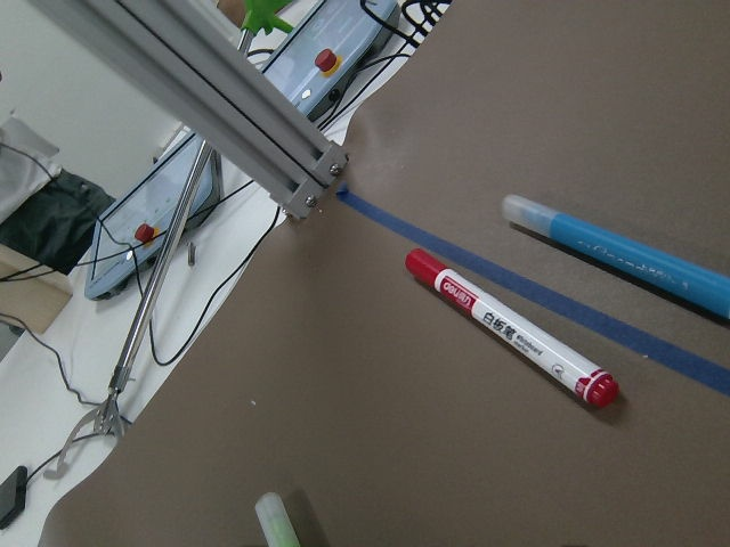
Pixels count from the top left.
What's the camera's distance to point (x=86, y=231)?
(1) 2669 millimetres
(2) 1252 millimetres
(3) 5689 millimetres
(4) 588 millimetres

(2)

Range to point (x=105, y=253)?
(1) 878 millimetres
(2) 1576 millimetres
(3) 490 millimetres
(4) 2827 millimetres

(1)

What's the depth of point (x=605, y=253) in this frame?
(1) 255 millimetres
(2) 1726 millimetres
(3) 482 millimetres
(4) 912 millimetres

(1)

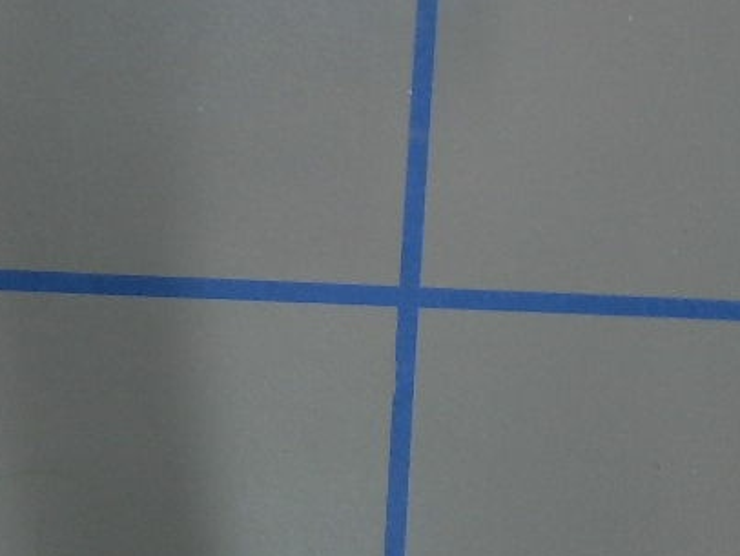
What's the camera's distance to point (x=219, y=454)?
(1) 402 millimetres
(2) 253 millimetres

(1)

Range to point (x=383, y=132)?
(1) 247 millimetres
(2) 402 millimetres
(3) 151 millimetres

(2)

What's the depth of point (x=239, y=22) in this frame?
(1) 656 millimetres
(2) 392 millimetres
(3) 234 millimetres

(2)

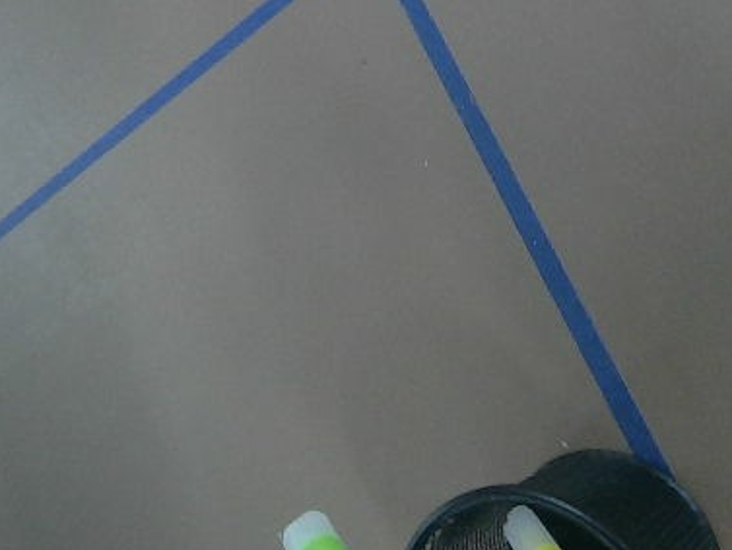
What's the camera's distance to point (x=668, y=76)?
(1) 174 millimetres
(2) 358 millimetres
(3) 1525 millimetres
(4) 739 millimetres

(2)

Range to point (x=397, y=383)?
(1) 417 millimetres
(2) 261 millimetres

(1)

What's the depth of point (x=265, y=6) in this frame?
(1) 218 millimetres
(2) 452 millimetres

(2)

